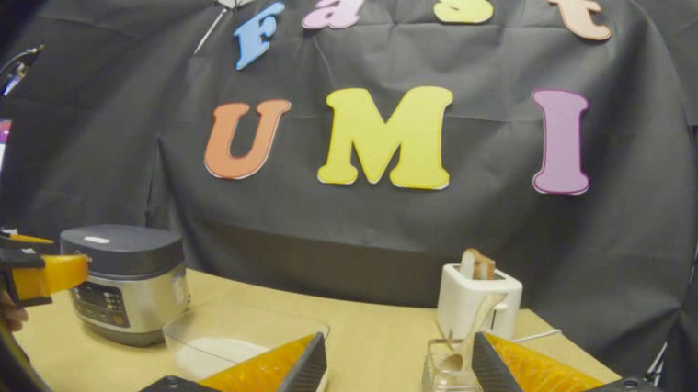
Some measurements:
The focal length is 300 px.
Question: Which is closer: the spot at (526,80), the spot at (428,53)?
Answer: It looks like the spot at (526,80) is nearer.

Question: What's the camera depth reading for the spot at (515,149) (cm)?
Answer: 65.2 cm, roughly.

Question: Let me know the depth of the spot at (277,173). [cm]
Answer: The camera is 89.4 cm from the spot at (277,173).

